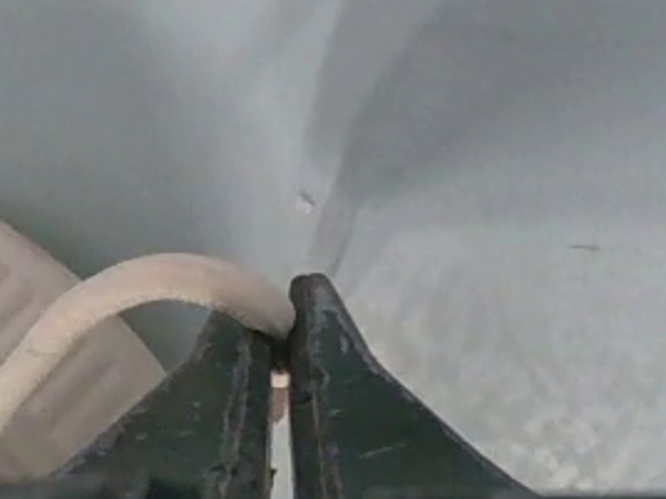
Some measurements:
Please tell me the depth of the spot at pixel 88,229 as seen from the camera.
18.4 cm

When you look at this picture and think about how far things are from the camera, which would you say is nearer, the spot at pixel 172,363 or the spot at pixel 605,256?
the spot at pixel 605,256

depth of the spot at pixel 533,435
16.3 cm

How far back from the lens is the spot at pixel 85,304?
16.1 cm

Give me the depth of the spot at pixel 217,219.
17.0 cm

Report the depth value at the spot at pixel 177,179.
16.9 cm

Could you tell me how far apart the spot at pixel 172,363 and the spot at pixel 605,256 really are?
8.1 cm

